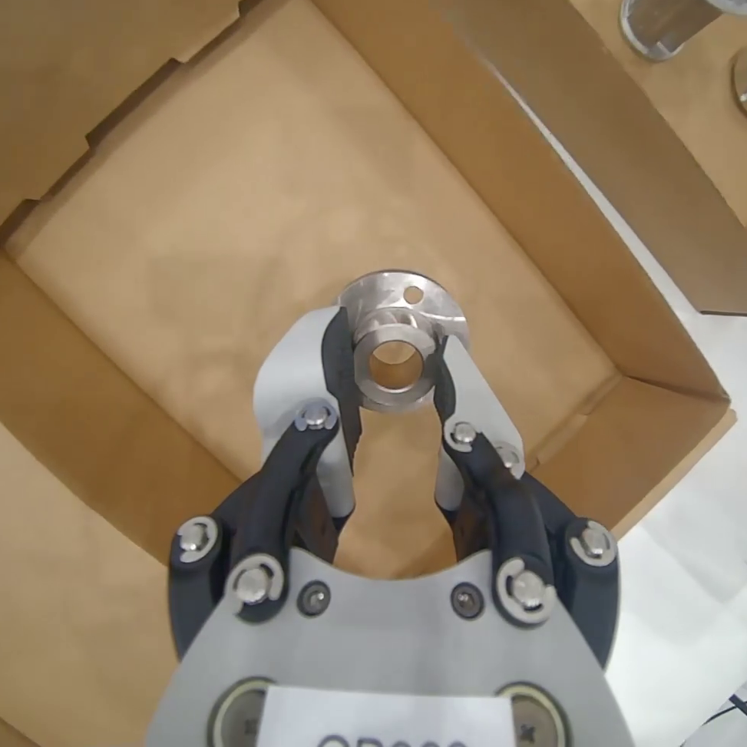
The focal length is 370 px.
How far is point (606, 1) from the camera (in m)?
0.195
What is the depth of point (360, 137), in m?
0.190
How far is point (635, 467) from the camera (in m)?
0.168
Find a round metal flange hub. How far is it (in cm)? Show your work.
Location: (408, 312)
Opposite edges: (393, 270), (422, 403)
Apparent size = √((422 - 393)² + (403 - 270)²) = 136 px
Actual size ≈ 5.1 cm
Distance = focal length × actual size / apparent size = 370 × 5.1 / 136 = 13.9 cm
